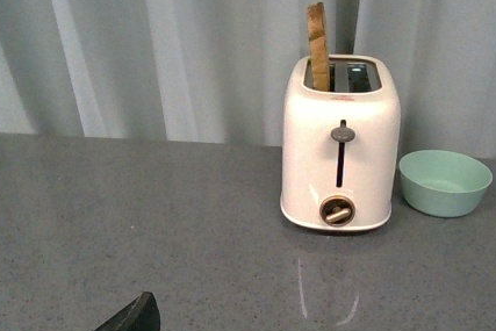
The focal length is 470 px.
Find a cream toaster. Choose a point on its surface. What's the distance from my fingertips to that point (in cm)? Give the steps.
Where the fingertips would meet: pixel (338, 312), depth: about 10.2 cm
Cream toaster: pixel (340, 131), depth: about 46.1 cm
Ahead = object depth - fingertip depth = 46.1 - 10.2 = 35.9 cm
Right of the fingertips: about 3.4 cm
Down from the fingertips: about -10.3 cm
Total distance = sqrt(ahead^2 + right^2 + down^2) = sqrt(35.9^2 + 3.4^2 + (-10.3)^2) = 37.5 cm
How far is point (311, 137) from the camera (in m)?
0.486
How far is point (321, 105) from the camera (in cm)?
47.6
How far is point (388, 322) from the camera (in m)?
0.437
